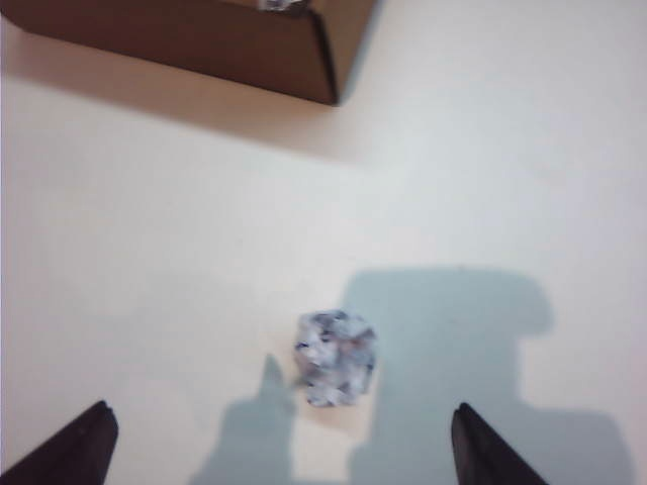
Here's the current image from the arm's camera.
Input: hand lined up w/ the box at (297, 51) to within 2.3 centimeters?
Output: no
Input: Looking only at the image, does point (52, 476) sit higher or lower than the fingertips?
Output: lower
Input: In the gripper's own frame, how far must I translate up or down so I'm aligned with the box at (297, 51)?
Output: 4.8 centimeters up
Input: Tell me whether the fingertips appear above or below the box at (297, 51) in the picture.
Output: below
